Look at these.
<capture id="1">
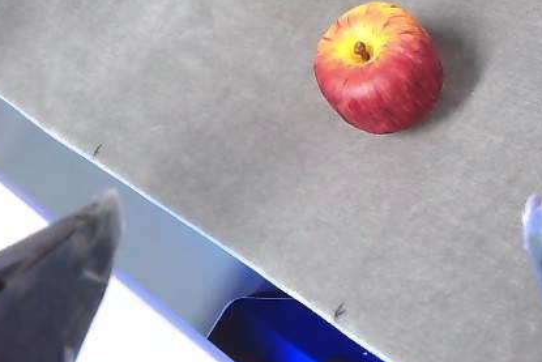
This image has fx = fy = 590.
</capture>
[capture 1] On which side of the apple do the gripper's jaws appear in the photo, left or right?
left
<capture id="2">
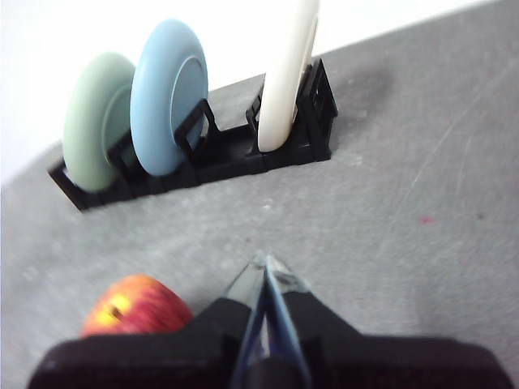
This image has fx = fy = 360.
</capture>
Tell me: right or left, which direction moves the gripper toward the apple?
left
